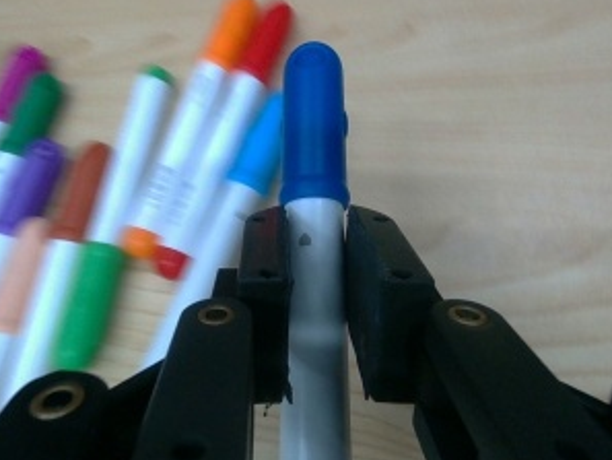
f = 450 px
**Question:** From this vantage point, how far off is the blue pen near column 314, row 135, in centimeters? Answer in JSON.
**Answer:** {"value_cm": 11.3}

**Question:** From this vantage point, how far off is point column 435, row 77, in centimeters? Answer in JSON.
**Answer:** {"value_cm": 19.7}

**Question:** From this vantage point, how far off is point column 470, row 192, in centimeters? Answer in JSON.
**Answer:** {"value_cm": 17.4}

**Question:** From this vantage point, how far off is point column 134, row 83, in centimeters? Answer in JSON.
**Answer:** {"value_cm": 21.4}

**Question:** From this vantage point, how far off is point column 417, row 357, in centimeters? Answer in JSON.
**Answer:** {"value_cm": 7.9}

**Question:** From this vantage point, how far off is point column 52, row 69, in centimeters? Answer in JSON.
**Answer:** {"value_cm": 22.5}

